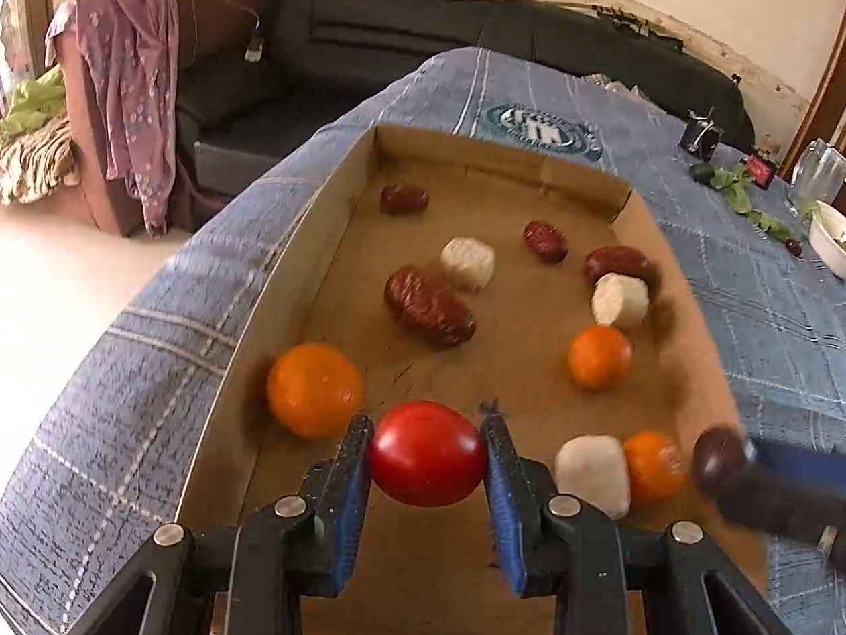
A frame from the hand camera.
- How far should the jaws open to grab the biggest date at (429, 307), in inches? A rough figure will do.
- Roughly 1 in
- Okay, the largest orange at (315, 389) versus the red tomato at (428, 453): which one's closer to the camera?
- The red tomato
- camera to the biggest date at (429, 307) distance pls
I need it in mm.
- Roughly 175 mm
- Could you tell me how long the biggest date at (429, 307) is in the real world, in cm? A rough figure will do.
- Roughly 4 cm
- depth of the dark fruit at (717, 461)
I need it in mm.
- Roughly 93 mm
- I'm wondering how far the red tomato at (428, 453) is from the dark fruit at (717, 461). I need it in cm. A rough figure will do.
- Roughly 8 cm
